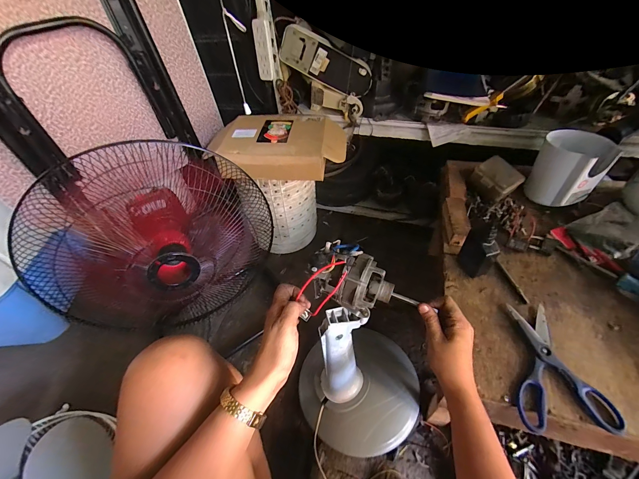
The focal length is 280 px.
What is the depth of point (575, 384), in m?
0.427
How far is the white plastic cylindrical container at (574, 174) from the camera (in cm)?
61.5
